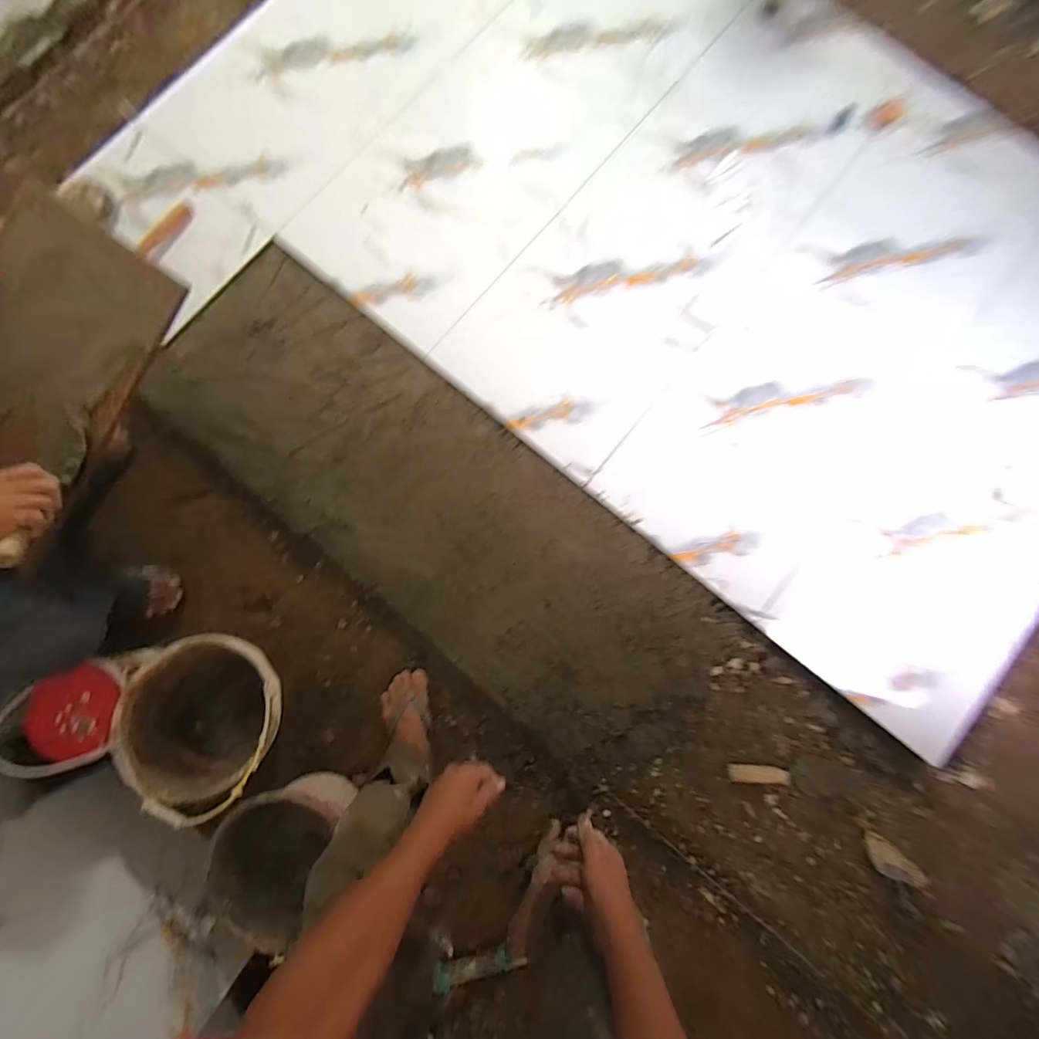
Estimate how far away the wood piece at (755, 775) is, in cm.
106.6
